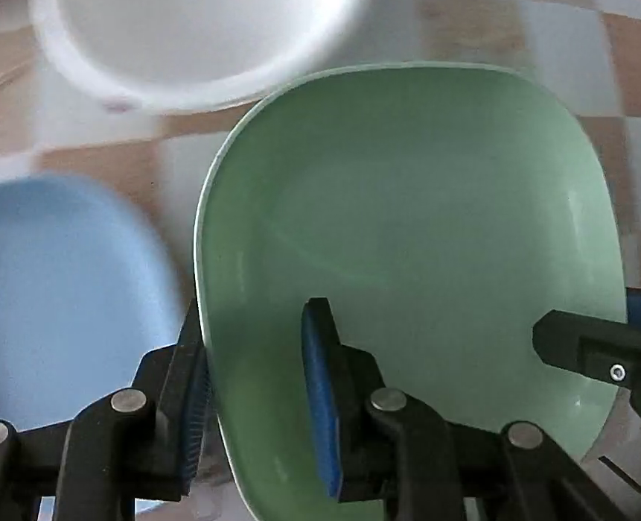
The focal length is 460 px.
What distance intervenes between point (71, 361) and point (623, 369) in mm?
224

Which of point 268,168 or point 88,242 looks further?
point 88,242

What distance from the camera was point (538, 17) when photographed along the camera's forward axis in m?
0.23

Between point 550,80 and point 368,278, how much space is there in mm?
187

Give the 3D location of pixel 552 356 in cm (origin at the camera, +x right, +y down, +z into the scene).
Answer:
(8.2, 3.6, 14.4)

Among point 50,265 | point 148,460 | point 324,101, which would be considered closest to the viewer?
point 148,460

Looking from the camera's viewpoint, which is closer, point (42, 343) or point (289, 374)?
point (289, 374)

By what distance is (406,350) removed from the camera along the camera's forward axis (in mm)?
148

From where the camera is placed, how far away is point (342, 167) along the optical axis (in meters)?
0.14

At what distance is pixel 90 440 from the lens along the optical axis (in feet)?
0.23

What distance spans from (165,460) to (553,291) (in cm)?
14.8

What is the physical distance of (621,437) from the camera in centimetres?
24.1

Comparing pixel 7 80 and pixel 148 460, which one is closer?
pixel 148 460

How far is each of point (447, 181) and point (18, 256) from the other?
19.2cm

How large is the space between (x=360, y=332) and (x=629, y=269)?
0.21 m

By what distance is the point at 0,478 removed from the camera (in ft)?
0.19

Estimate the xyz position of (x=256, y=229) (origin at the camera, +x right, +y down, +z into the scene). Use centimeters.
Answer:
(-1.9, -0.9, 13.6)

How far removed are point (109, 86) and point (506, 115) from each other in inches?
6.06

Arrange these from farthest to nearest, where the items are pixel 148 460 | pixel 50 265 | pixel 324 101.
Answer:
pixel 50 265
pixel 324 101
pixel 148 460

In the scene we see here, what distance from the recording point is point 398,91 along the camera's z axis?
0.14 metres

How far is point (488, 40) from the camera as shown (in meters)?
0.23

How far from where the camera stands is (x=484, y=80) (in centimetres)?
13.9

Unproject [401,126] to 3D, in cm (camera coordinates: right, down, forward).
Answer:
(2.7, -4.3, 14.4)
